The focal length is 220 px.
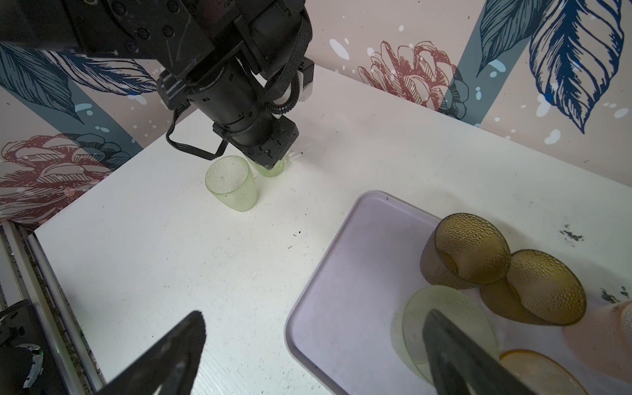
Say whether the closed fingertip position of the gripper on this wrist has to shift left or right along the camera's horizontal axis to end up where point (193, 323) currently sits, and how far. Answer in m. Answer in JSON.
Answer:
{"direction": "left", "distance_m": 0.046}

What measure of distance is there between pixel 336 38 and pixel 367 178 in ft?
1.200

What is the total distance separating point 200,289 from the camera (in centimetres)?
35.1

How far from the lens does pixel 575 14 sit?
308 millimetres

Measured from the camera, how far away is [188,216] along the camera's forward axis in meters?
0.420

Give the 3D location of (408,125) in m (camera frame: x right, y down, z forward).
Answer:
(0.203, -0.139, 0.481)

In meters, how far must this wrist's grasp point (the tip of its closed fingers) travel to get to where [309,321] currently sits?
0.247

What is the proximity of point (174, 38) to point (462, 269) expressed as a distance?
389 millimetres

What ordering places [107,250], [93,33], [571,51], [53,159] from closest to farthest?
[93,33] → [571,51] → [107,250] → [53,159]

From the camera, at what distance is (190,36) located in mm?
134

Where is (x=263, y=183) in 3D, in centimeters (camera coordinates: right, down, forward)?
(-10.3, -1.9, 44.1)

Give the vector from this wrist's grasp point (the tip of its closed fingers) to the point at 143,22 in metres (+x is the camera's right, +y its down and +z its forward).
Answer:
(-0.096, -0.141, 0.030)

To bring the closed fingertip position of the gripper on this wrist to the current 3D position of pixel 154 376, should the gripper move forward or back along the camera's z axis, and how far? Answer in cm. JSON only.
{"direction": "back", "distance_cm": 2.9}

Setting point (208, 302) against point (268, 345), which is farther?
point (208, 302)

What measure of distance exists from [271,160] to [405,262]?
9.58 inches

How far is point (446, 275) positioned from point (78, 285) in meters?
0.565

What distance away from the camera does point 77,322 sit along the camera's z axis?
13.58 inches

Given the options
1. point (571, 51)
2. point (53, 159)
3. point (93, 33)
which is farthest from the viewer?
point (53, 159)

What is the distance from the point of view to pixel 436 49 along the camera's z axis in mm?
439

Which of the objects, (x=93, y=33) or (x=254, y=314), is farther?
(x=254, y=314)

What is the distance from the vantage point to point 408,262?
0.339 meters

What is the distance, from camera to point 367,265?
0.342 meters

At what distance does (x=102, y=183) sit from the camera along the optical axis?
1.580 feet

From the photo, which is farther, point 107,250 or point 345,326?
point 107,250

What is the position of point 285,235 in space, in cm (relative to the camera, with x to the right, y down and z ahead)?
(-5.0, 6.8, 38.2)

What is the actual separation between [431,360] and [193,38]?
20.0 cm

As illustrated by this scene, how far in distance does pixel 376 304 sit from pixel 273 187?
0.852 ft
